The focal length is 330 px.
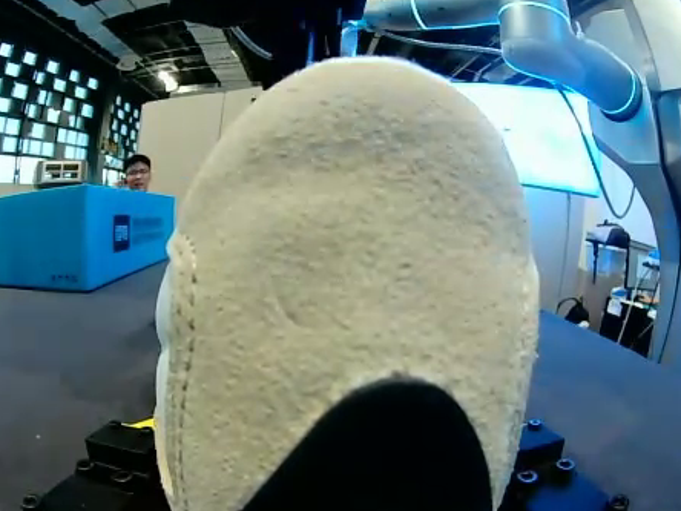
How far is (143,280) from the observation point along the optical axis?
427mm

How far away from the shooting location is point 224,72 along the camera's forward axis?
4.778 meters

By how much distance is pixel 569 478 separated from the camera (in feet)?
0.165

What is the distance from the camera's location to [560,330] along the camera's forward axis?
0.321 metres

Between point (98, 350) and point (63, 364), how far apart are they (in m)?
0.035

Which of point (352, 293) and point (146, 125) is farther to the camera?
point (146, 125)

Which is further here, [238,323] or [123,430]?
[123,430]

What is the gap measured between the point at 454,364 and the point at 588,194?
2.037 m

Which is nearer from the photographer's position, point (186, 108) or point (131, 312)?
point (131, 312)

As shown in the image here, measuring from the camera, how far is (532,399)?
0.561 feet

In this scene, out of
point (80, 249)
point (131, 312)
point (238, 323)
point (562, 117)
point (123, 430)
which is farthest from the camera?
point (562, 117)

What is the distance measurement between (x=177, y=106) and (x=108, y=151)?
390.0 centimetres

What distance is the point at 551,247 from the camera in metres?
2.248

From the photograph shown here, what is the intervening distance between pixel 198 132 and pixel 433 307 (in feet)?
8.847

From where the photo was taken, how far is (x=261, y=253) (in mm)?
43

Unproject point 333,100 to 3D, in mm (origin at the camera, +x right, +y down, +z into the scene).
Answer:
(-1, -22, 43)

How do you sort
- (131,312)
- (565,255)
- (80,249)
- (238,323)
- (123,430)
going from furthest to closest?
(565,255), (80,249), (131,312), (123,430), (238,323)

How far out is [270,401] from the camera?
39mm

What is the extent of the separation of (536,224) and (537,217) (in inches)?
2.52

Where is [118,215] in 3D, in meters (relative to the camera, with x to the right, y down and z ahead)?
(-0.331, -0.068, 0.404)

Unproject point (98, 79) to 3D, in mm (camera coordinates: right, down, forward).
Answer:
(-4450, -3496, 4169)

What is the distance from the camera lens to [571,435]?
0.416 ft

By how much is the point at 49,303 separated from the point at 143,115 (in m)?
2.639
